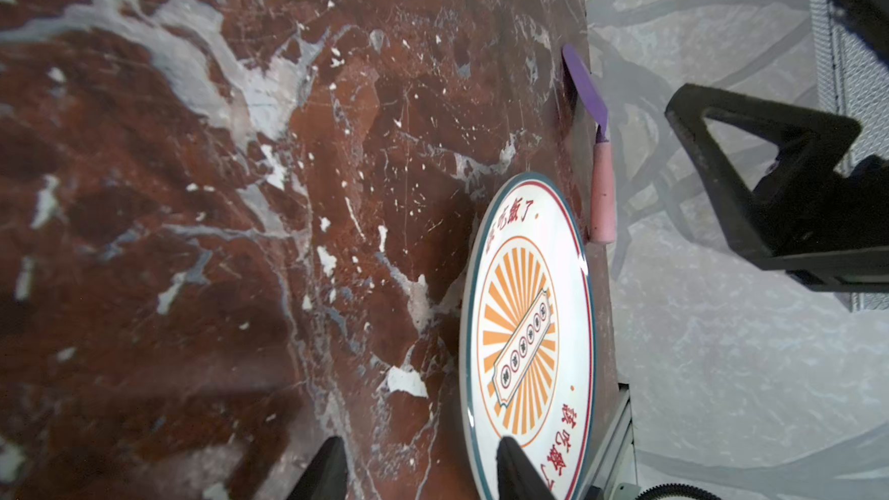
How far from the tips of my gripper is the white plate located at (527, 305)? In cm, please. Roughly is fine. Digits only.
15

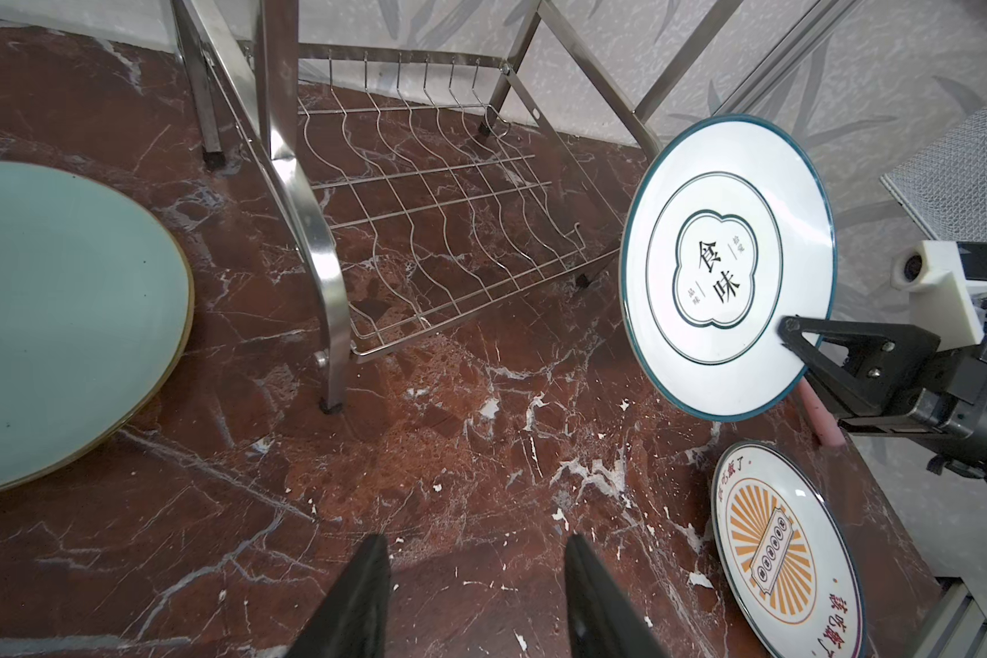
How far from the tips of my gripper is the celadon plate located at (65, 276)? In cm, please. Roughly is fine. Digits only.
32

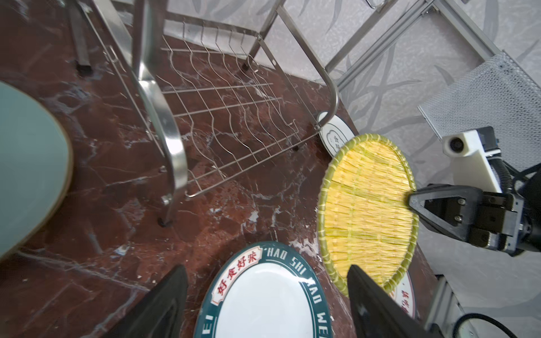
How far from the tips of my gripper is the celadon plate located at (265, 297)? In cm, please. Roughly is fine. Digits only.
21

